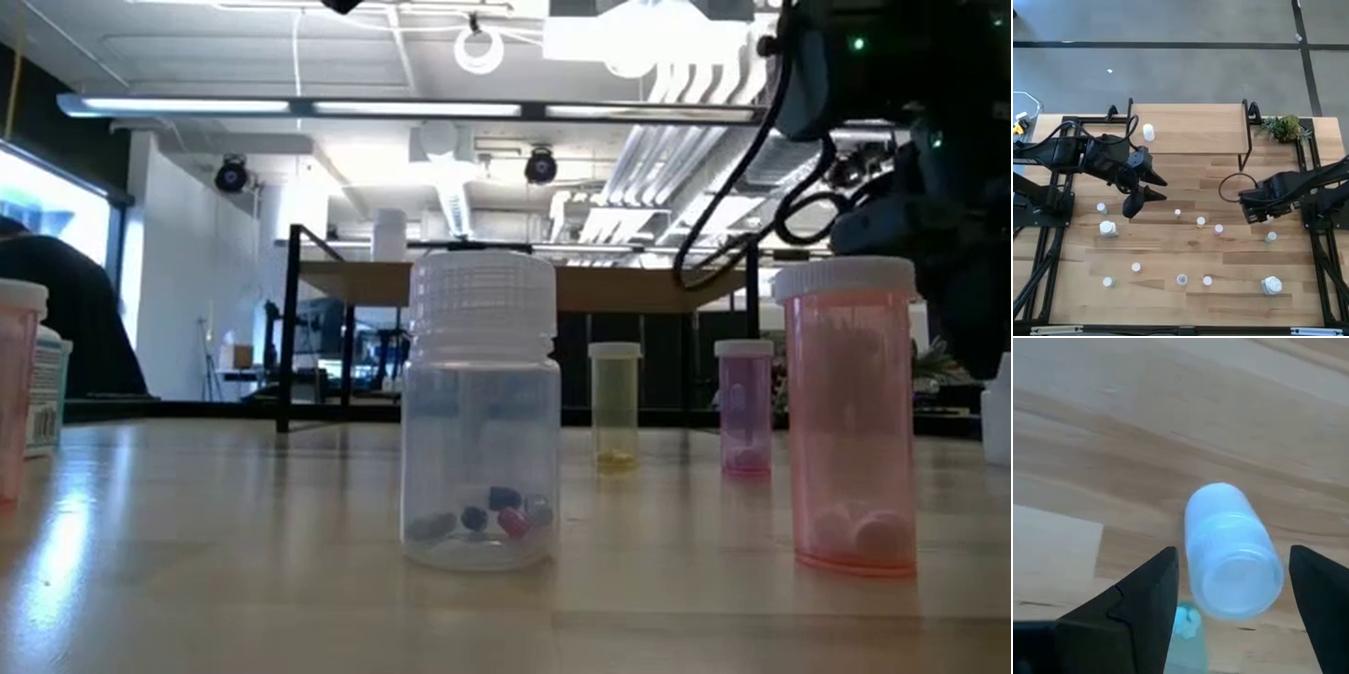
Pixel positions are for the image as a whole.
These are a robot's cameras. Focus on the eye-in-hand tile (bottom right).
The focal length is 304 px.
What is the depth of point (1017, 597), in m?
0.163
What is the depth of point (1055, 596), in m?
0.165
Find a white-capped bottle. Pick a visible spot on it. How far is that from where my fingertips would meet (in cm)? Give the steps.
Where the fingertips would meet: at (1241, 558), depth ≈ 10.9 cm
White-capped bottle: at (1229, 552), depth ≈ 9.8 cm
Forward = object depth - fingertip depth = 9.8 - 10.9 = -1.1 cm
Right of the fingertips ≈ -0.5 cm
Down from the fingertips ≈ -0.4 cm
Straight-line distance = sqrt(forward^2 + right^2 + down^2) = sqrt((-1.1)^2 + (-0.5)^2 + (-0.4)^2) = 1.3 cm
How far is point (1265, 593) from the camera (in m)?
0.105
